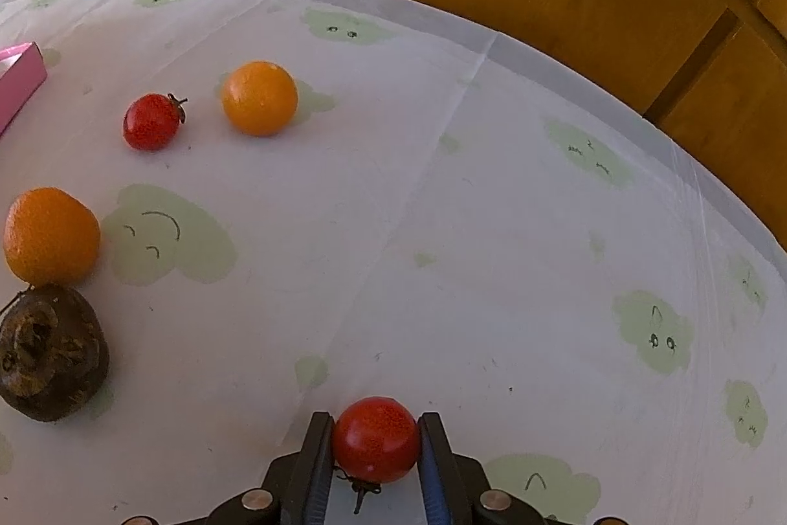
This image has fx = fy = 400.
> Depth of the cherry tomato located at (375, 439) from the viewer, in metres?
Close to 0.104 m.
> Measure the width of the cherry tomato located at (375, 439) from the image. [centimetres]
Around 2.6 cm across.
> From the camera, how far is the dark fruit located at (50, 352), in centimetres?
That's 9.3 cm.
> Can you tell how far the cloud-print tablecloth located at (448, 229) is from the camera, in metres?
The depth is 0.164 m.
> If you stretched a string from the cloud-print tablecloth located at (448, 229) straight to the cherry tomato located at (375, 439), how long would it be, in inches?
Roughly 3.9 in in a straight line.
